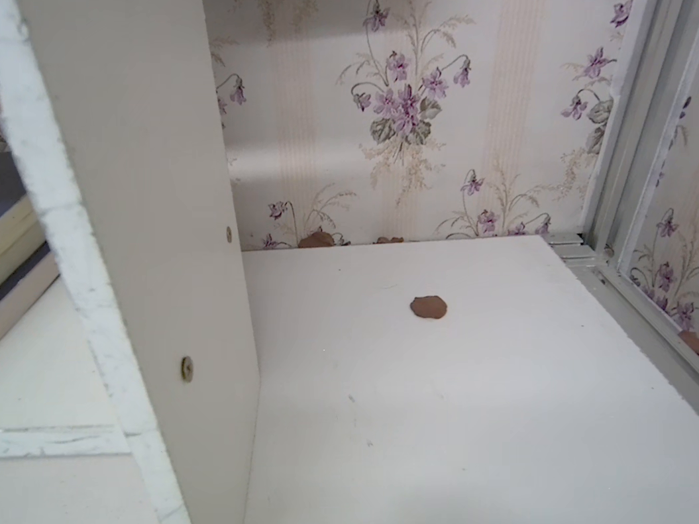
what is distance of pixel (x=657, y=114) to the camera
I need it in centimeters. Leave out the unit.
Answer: 45.9
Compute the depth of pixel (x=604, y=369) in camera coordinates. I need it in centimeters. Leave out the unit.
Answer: 31.7
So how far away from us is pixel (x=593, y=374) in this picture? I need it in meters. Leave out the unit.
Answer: 0.314
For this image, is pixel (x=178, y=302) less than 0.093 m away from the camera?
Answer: No.
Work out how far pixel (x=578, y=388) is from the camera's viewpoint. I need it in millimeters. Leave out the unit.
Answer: 303
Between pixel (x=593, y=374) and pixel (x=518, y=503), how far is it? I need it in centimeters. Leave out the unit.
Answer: 12.0
